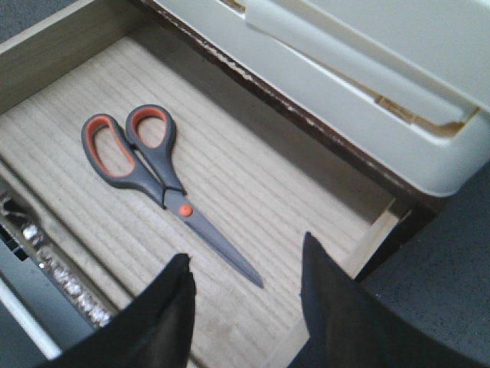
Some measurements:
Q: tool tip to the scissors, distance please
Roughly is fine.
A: approx. 19 cm
